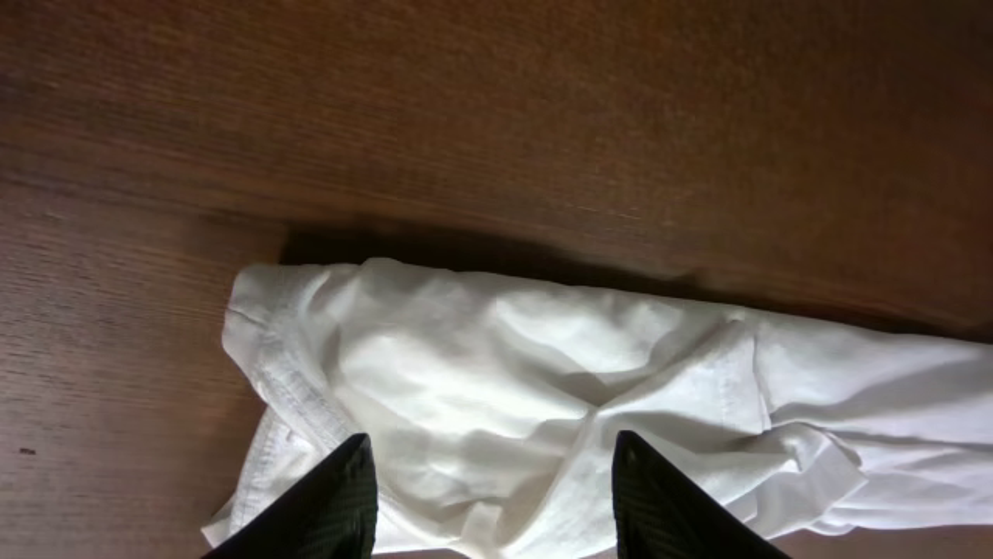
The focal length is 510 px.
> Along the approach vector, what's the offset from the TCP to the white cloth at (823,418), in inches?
5.0 in.
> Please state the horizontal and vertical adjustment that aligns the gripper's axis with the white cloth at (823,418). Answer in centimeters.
Right 16.6 cm, down 10.4 cm.
